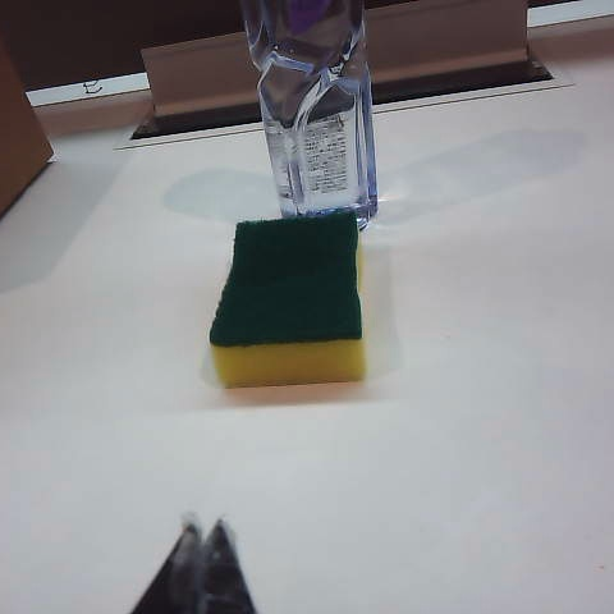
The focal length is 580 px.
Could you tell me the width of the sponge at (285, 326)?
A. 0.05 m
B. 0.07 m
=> B
